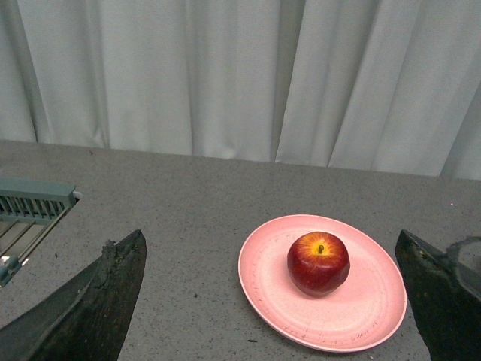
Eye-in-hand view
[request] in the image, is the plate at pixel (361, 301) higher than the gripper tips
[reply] No.
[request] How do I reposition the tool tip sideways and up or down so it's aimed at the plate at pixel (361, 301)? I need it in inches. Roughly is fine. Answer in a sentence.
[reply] Move 6 inches right and 11 inches down to align with the plate.
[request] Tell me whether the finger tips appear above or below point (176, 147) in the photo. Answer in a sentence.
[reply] In the photo, the finger tips are below point (176, 147).
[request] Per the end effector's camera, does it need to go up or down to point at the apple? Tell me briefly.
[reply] Needs to go down.
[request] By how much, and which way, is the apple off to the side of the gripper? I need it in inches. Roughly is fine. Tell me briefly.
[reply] Close to 3 inches right.
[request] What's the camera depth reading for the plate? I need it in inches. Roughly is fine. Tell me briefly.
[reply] Roughly 16 inches.
